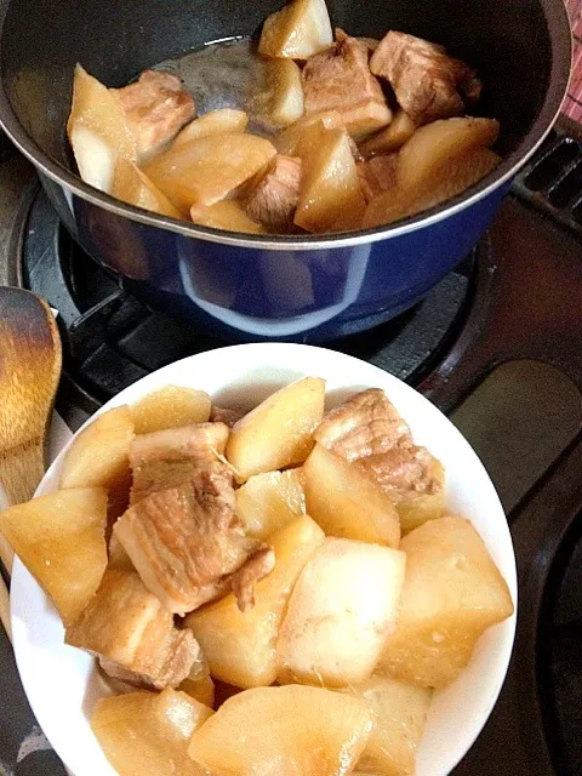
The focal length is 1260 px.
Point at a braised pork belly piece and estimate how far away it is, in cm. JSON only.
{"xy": [193, 542], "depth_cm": 44.0}
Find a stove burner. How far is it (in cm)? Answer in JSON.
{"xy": [163, 340], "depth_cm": 57.0}
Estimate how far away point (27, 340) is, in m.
0.539
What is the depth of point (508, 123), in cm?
55.0
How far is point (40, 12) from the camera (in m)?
0.541
